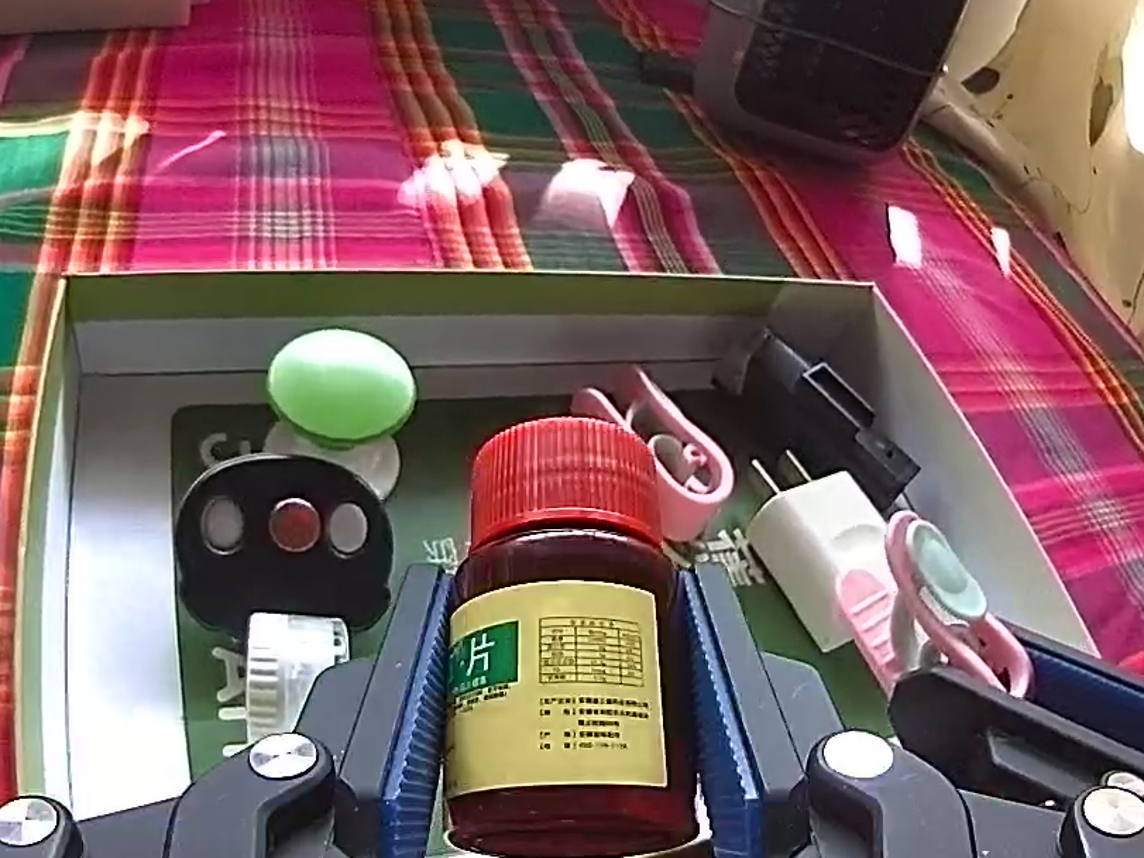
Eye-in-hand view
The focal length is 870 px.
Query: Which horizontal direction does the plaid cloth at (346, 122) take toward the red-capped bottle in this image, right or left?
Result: Right
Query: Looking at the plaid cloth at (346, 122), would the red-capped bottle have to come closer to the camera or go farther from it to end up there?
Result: Farther
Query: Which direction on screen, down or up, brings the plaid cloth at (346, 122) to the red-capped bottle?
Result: Down
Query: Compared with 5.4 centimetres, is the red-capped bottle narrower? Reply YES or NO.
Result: YES
